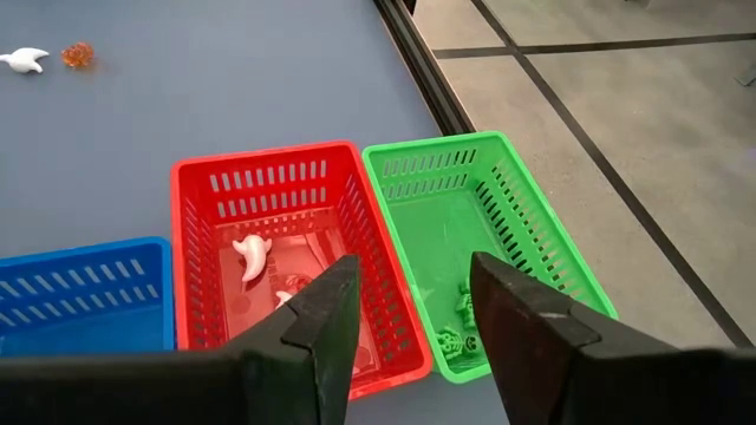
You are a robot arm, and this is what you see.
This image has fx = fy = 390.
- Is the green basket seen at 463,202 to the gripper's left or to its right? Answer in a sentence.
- The lateral correction needed for the green basket seen at 463,202 is to the right.
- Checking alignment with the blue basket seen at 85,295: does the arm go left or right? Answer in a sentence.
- Relative to the end effector, the blue basket seen at 85,295 falls on the left.
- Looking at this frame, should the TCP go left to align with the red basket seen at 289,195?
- Yes.
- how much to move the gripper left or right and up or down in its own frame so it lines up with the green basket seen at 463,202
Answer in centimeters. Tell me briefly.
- Move the gripper 6.1 cm right and 4.7 cm down.
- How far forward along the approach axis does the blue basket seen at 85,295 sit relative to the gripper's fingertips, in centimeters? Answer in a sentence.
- For the fingertips to be even with the blue basket seen at 85,295, the arm must advance 8.5 cm.
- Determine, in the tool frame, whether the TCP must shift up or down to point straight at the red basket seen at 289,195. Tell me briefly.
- Go down.
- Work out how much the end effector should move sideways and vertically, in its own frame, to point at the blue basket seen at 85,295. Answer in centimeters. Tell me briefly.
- The gripper should go 17.1 cm left and 6.1 cm down.
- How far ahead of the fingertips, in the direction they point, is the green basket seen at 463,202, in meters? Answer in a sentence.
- The remaining forward travel before the fingers are even with the green basket seen at 463,202 is 0.201 m.
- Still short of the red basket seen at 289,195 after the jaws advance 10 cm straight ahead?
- Yes.
